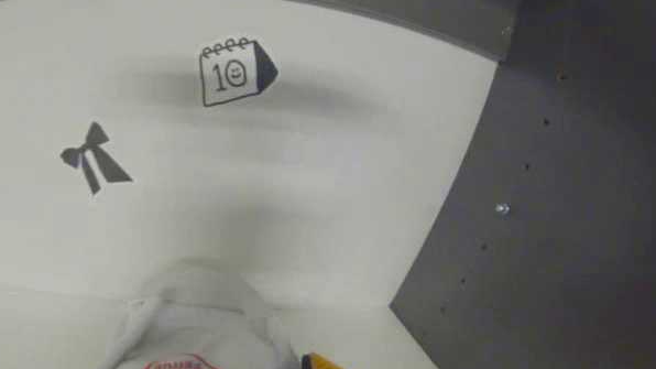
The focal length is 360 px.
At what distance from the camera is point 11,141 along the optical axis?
137mm

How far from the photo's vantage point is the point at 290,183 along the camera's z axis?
0.206 meters

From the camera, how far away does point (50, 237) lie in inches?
6.83

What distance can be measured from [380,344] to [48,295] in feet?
0.858

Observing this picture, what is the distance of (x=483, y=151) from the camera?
8.33 inches

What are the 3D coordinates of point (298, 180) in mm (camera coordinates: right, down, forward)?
(-17, -3, 207)

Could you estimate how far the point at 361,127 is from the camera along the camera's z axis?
20.0cm

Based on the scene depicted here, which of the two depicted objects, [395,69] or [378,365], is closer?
[395,69]

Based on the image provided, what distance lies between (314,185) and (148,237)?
4.38 inches

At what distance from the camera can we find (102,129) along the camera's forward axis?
0.514 feet

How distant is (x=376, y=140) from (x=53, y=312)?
26.0 cm

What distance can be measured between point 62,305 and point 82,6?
22.8 cm

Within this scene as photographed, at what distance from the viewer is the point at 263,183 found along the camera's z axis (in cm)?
20.2

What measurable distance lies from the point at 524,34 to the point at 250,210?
21.6 centimetres

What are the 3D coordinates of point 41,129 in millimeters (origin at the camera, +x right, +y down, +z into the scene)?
(-154, -40, 142)

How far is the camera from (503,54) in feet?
0.629

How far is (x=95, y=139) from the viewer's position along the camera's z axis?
0.157m

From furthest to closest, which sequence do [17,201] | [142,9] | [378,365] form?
[378,365]
[17,201]
[142,9]

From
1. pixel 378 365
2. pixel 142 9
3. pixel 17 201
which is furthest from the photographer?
pixel 378 365

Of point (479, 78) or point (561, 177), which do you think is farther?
point (479, 78)

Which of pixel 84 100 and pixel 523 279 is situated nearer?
pixel 84 100

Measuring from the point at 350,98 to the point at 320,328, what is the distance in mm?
187

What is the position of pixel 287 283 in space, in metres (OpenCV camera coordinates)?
(-0.029, 0.083, 0.248)
